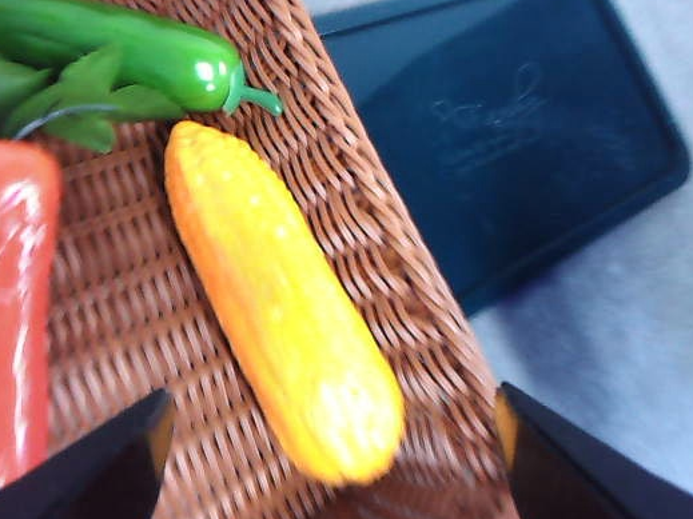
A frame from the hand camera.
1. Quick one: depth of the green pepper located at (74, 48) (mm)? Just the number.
204
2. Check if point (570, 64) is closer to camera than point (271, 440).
No.
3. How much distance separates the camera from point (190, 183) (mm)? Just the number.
207
